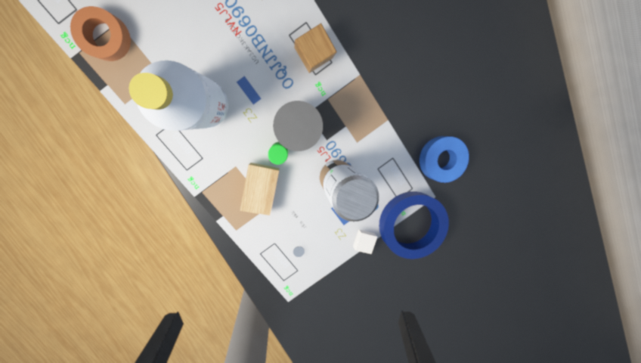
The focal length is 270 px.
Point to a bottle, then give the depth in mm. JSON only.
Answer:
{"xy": [178, 97], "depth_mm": 253}

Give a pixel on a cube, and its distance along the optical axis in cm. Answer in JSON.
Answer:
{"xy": [314, 48], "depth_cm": 34.3}

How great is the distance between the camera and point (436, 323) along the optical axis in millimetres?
504

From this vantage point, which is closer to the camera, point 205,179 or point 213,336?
point 205,179

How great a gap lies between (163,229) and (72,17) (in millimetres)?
860

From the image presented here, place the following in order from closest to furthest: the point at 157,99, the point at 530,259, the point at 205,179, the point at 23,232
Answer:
1. the point at 157,99
2. the point at 205,179
3. the point at 530,259
4. the point at 23,232

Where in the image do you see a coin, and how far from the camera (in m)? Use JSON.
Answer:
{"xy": [298, 251], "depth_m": 0.439}

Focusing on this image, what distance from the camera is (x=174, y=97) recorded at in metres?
0.250

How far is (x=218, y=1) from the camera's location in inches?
13.94

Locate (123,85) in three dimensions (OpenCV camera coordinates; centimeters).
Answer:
(-26.4, -12.9, 36.2)

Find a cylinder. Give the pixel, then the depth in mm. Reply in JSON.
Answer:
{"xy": [277, 153], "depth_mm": 348}

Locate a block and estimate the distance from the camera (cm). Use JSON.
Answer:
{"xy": [259, 188], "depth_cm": 38.8}

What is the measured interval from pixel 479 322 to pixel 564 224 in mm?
237

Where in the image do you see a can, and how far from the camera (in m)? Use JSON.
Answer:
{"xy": [348, 190], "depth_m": 0.288}

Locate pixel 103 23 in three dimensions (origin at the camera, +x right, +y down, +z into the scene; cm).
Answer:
(-27.5, -20.1, 34.3)

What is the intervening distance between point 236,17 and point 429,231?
0.436 meters

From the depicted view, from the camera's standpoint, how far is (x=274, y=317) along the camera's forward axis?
462mm

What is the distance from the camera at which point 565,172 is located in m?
0.468

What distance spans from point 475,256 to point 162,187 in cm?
102.4

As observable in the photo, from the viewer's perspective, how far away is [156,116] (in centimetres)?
26.2

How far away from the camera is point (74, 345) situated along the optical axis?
43.42 inches

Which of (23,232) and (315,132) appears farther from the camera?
(23,232)

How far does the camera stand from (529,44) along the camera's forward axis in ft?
1.357
